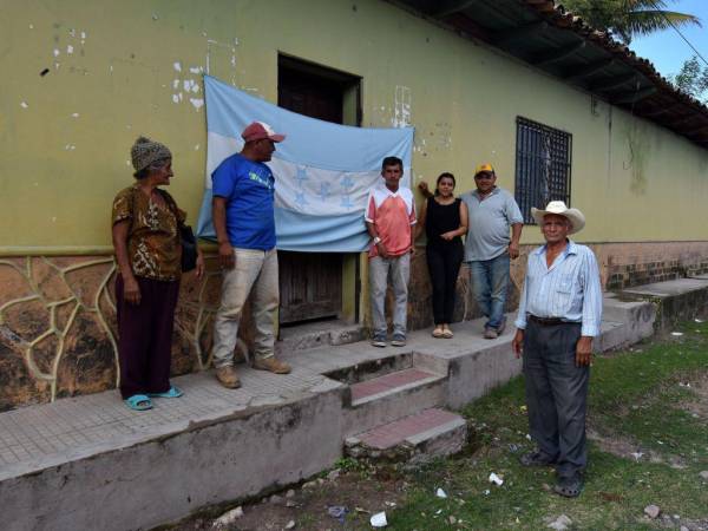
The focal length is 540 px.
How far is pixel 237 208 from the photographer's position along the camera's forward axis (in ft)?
12.0

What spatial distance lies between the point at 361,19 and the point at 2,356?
4048 mm

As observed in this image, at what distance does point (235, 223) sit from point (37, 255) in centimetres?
120

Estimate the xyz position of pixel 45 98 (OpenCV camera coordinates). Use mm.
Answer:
(-1855, -1004, 3238)

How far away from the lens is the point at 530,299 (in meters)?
3.55

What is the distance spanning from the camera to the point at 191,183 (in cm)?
393

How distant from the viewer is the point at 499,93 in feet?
22.3

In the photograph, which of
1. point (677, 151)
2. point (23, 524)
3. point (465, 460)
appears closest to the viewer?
point (23, 524)

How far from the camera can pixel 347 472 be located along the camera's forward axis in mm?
3609

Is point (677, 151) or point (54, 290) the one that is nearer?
point (54, 290)

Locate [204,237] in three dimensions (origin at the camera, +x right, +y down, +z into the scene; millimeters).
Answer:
(-1082, -201, 3904)

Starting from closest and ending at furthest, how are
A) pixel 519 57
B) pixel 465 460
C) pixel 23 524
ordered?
pixel 23 524 < pixel 465 460 < pixel 519 57

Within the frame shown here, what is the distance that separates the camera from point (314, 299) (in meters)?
5.23

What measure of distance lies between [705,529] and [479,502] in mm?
1235

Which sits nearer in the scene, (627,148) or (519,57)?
(519,57)

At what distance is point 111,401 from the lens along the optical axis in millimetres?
3326

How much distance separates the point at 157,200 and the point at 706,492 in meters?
3.91

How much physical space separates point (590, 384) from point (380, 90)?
12.1 ft

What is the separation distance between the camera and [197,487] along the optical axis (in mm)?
2945

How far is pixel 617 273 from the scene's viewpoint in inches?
384

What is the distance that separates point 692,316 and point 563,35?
5.91m

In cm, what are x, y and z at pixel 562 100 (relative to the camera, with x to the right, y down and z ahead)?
(307, -243, 795)
